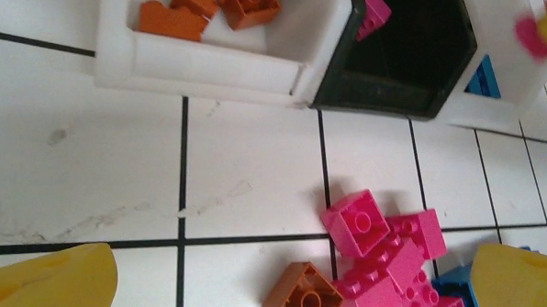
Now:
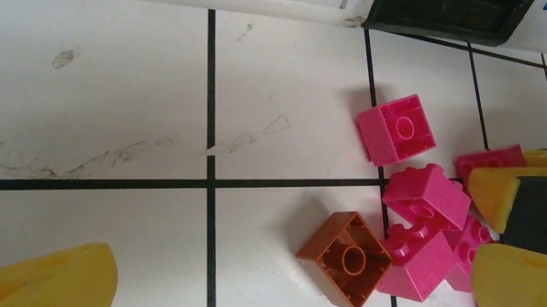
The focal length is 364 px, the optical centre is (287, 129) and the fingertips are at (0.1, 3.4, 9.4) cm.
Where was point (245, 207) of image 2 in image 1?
[211, 262]
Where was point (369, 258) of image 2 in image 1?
[324, 300]
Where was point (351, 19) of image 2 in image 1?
[299, 103]
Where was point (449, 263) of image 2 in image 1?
[393, 304]
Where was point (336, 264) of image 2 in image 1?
out of view
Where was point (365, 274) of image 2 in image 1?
out of view
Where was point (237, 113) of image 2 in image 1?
[205, 179]
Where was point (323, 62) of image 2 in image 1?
[279, 136]
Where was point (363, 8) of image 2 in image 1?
[309, 95]
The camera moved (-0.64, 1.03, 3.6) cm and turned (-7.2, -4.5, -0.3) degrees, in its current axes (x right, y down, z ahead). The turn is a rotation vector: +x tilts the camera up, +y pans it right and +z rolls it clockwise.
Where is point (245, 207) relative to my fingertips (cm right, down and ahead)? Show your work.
In image 1: (211, 262)
Lens distortion: small
With the camera's turn undone = (211, 262) rotated by (7.2, 4.5, 0.3) degrees = (242, 211)
Parallax in y = 211 − 207 = 4 px, too small to triangulate
Estimated depth ≈ 17.0 cm
Right of the camera = (x − centre x) × depth / focal length = (245 − 287) × 17.0 / 364 = -2.0 cm
Down from the camera = (y − centre y) × depth / focal length = (207 − 129) × 17.0 / 364 = 3.6 cm
From the fingertips = (right, down, depth) − fingertips = (-2.0, 3.6, 17.0) − (0.1, 3.4, 9.4) = (-2.1, 0.2, 7.6) cm
Would closing now pinch that exact spot? no
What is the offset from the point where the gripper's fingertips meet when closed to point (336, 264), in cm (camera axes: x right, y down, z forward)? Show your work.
In image 1: out of view, so can't triangulate
Estimated depth ≈ 16.5 cm
Right of the camera = (x − centre x) × depth / focal length = (336 − 287) × 16.5 / 364 = 2.2 cm
Down from the camera = (y − centre y) × depth / focal length = (264 − 129) × 16.5 / 364 = 6.1 cm
From the fingertips = (right, down, depth) − fingertips = (2.2, 6.1, 16.5) − (0.1, 3.4, 9.4) = (2.1, 2.7, 7.1) cm
Would closing now pinch that exact spot? no
